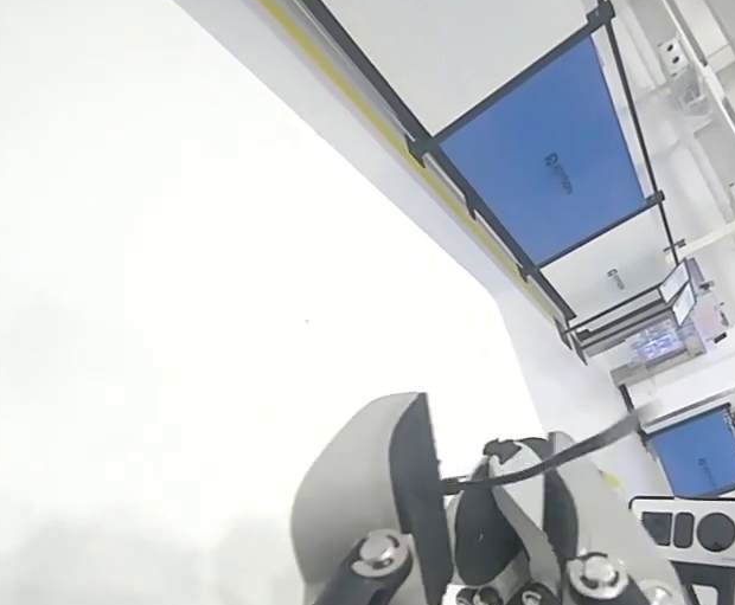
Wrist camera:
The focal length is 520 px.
pixel (13, 520) camera distance: 7 in
dist pixel (422, 210) to pixel (708, 340): 96 in
which farther pixel (254, 116) vs pixel (471, 168): pixel (471, 168)
measured distance pixel (85, 367) to pixel (357, 338): 8 in
estimated depth of pixel (422, 210): 89 in
pixel (357, 338) depth (from camera): 16 in
pixel (708, 340) depth from viewpoint: 129 in
